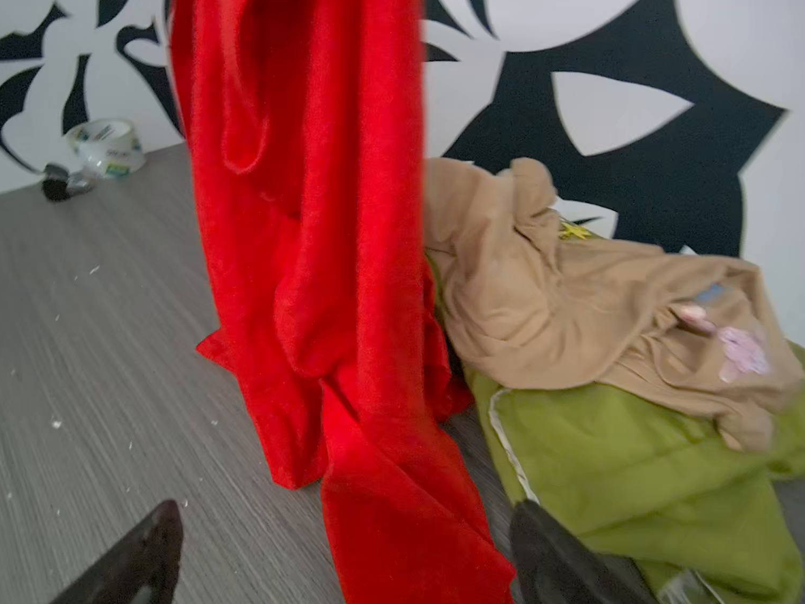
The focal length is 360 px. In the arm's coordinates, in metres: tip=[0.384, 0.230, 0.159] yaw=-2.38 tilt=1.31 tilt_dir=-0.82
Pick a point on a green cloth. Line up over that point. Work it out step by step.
Green cloth: at (634, 472)
Where the gripper would land: below the picture
Offset right in the picture ~ 0.166 m
Offset up in the picture ~ 0.056 m
Picture right, in the arm's axes = (cos(yaw), sin(yaw)) = (cos(-2.38), sin(-2.38)) = (-0.724, -0.690)
Picture up, in the arm's axes = (-sin(yaw), cos(yaw)) = (0.690, -0.724)
Move = offset right * picture right + offset up * picture up = 0.166 * (-0.724, -0.690) + 0.056 * (0.690, -0.724) = (-0.082, -0.155) m
Goal = tip + move = (0.384, 0.230) + (-0.082, -0.155) = (0.302, 0.075) m
Length of the move = sqrt((-0.082)**2 + (-0.155)**2) = 0.175 m
Lined up before moving (within 0.02 m)? 0.175 >= 0.02, so no
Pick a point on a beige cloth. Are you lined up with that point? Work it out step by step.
Beige cloth: at (559, 316)
Where the gripper would land: below the picture
Offset right in the picture ~ 0.147 m
Offset up in the picture ~ 0.141 m
Picture right, in the arm's axes = (cos(yaw), sin(yaw)) = (cos(-2.38), sin(-2.38)) = (-0.724, -0.690)
Picture up, in the arm's axes = (-sin(yaw), cos(yaw)) = (0.690, -0.724)
Move = offset right * picture right + offset up * picture up = 0.147 * (-0.724, -0.690) + 0.141 * (0.690, -0.724) = (-0.009, -0.204) m
Goal = tip + move = (0.384, 0.230) + (-0.009, -0.204) = (0.375, 0.026) m
Length of the move = sqrt((-0.009)**2 + (-0.204)**2) = 0.204 m
Lined up (within 0.02 m)? 0.204 >= 0.02, so no
